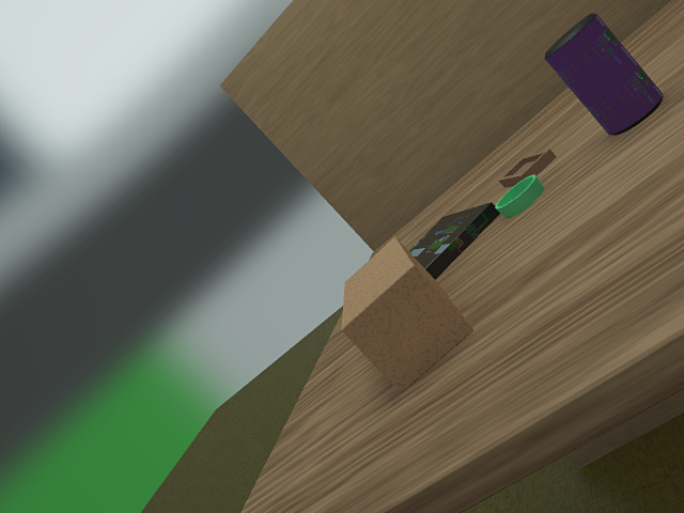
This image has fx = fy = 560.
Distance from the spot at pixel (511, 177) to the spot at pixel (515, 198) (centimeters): 13.2 cm
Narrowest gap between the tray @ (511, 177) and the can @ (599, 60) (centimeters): 10.1 cm
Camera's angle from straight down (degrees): 84°
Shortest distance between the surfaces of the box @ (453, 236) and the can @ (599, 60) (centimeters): 15.8 cm
